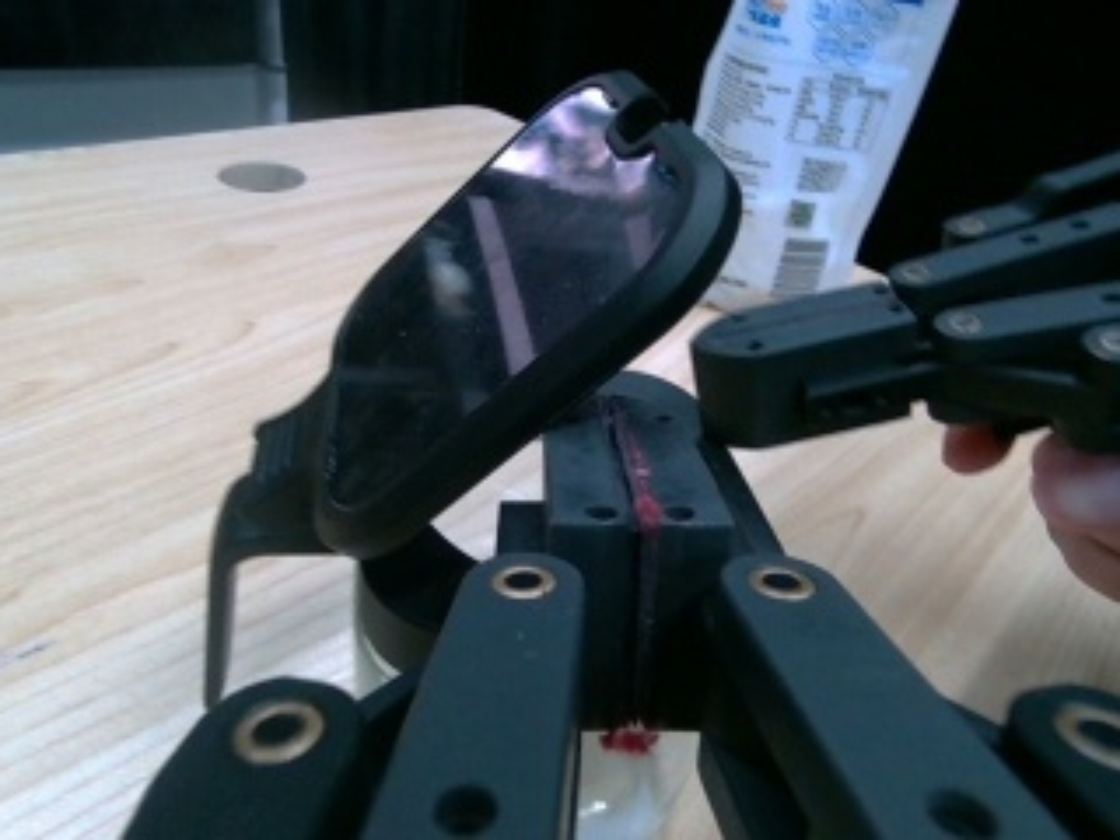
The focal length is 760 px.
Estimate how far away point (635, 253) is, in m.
0.11
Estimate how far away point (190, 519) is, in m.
0.23
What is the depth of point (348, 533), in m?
0.10
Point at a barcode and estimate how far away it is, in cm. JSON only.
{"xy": [803, 257], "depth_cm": 36.8}
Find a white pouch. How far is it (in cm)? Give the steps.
Location: (824, 61)
Endpoints: (700, 101), (886, 174)
Size in the image = sqrt((886 - 700)**2 + (174 - 101)**2) = 200 px
Actual size ~ 9.2 cm
Distance from the camera = focal length * actual size / size in the image = 760 * 9.2 / 200 = 35.0 cm
